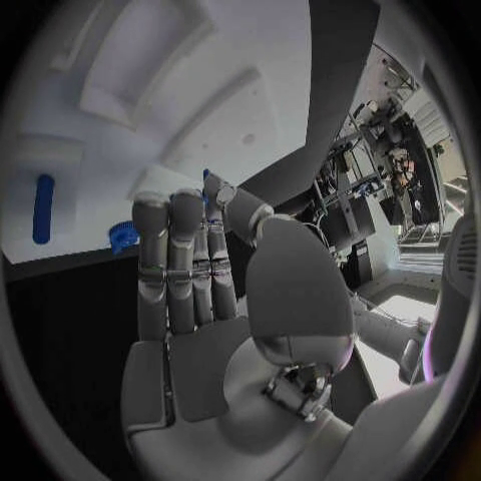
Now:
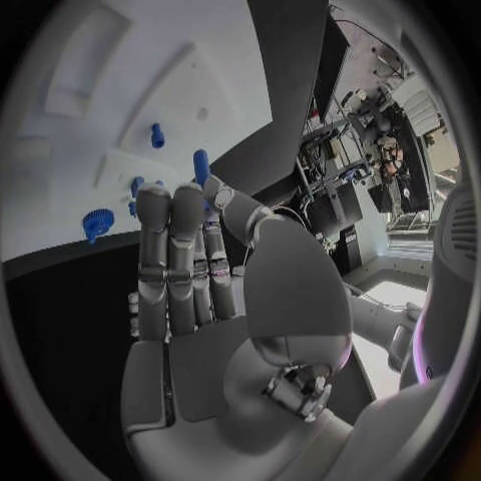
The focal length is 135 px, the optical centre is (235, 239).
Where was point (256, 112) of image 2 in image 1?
[293, 138]
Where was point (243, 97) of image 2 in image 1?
[286, 125]
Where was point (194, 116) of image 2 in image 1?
[242, 140]
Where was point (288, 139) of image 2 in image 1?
[313, 160]
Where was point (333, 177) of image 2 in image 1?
[346, 191]
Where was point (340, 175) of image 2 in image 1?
[353, 189]
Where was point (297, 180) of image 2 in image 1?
[311, 194]
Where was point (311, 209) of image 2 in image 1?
[324, 223]
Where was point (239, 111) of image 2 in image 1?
[280, 137]
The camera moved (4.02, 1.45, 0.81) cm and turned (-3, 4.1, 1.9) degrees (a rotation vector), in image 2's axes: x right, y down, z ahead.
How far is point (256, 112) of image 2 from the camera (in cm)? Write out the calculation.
In image 1: (293, 138)
Lens distortion: too large to triangulate
Depth ≈ 16.0 cm
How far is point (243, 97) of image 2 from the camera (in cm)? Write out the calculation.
In image 1: (286, 125)
Lens distortion: too large to triangulate
Depth ≈ 12.7 cm
